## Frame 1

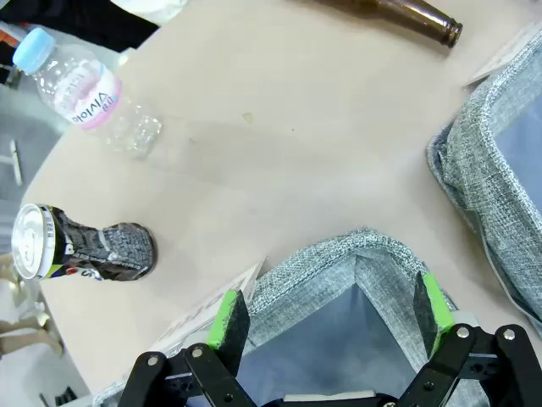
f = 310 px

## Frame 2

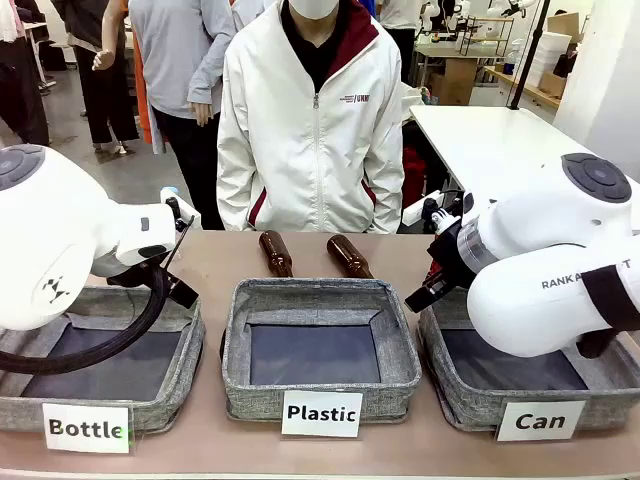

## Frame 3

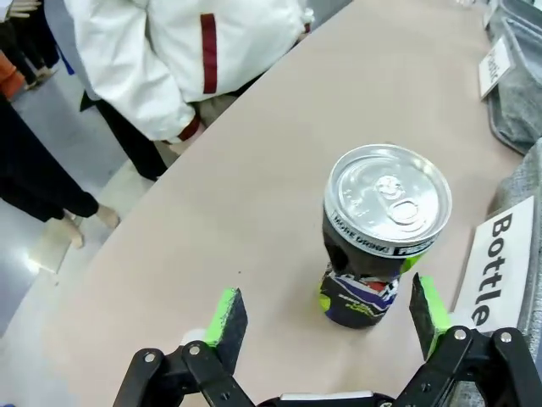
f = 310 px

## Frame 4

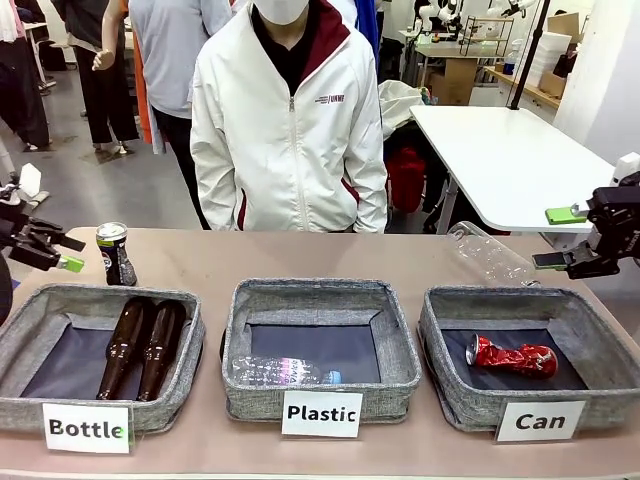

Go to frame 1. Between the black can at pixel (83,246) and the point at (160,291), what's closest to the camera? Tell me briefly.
The black can at pixel (83,246).
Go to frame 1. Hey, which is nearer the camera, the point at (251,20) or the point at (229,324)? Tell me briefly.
the point at (229,324)
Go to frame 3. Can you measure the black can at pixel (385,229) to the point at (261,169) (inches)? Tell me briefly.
7.6 inches or so.
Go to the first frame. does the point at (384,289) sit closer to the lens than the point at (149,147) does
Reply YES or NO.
YES.
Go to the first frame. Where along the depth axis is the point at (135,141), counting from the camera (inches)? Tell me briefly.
11.4 inches from the camera.
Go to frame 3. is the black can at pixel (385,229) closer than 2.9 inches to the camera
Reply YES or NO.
NO.
